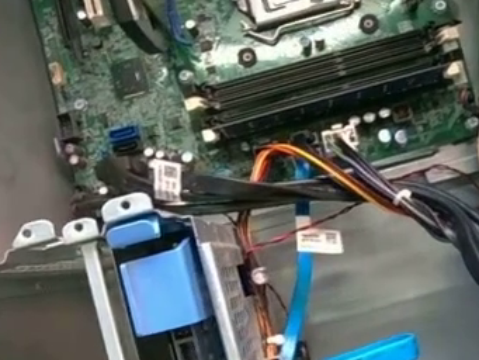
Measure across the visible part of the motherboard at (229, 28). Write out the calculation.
Actual span ≈ 24.5 cm
Edge pixels: (45, 49), (451, 5)
Span in pixels = √((451 − 45)² + (49 − 5)²) = 408 px
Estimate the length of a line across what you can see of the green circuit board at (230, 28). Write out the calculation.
Actual span ≈ 24.4 cm
Edge pixels: (44, 46), (450, 7)
Span in pixels = √((450 − 44)² + (46 − 7)²) = 408 px
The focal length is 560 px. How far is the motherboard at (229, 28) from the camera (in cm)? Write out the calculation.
Distance from the camera = focal length × actual span ÷ span in pixels = 560 × 24.5 ÷ 408 = 33.6 cm
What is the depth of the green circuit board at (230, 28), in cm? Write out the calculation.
Distance from the camera = focal length × actual span ÷ span in pixels = 560 × 24.4 ÷ 408 = 33.5 cm
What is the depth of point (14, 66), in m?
0.304
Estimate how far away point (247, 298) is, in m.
0.254
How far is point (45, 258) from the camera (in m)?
0.215
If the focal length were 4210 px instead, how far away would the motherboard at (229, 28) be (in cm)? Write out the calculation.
Distance from the camera = focal length × actual span ÷ span in pixels = 4210 × 24.5 ÷ 408 = 252.8 cm
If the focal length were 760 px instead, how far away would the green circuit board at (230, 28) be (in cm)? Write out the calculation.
Distance from the camera = focal length × actual span ÷ span in pixels = 760 × 24.4 ÷ 408 = 45.5 cm
